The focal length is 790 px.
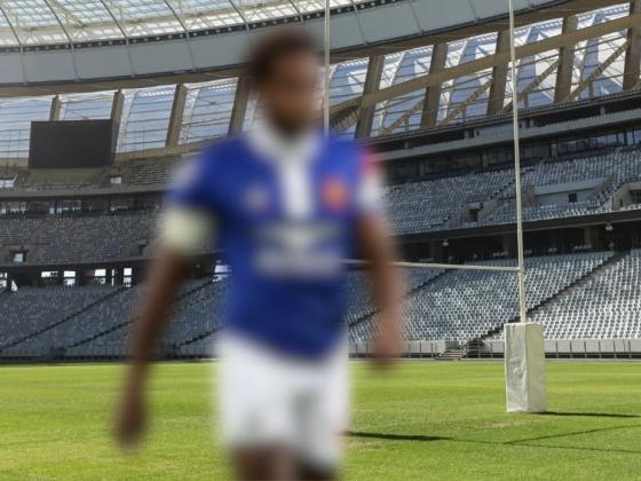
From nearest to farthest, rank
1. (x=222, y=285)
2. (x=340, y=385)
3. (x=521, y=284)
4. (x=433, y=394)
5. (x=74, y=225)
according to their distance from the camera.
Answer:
(x=340, y=385) < (x=521, y=284) < (x=433, y=394) < (x=222, y=285) < (x=74, y=225)

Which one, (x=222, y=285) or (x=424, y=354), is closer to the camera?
(x=424, y=354)

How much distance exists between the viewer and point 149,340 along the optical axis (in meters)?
2.10

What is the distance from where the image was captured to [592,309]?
114 feet

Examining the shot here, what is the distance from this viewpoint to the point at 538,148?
49773mm

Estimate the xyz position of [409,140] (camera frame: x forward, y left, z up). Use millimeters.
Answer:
(52931, -5979, 6749)

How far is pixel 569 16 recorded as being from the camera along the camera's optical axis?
42.6 metres

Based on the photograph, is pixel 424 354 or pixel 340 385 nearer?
pixel 340 385

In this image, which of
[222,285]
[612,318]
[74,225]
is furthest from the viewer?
[74,225]

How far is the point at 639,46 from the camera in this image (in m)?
43.1

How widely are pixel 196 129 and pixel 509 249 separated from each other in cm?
2456

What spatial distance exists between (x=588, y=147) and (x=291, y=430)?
48909 millimetres

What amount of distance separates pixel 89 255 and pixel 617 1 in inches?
1527

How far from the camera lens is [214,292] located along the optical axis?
51.3m

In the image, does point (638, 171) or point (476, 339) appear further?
point (638, 171)

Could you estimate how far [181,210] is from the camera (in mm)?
2059

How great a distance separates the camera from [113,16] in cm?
4714

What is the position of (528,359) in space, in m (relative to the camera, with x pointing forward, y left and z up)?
(12.61, -3.37, -1.92)

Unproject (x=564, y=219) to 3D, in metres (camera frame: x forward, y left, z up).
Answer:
(40.77, -12.84, 1.11)

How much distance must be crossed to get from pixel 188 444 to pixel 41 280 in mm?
53361

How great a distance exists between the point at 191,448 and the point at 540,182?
39784 mm

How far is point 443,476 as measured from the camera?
298 inches

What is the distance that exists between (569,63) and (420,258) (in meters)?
14.8
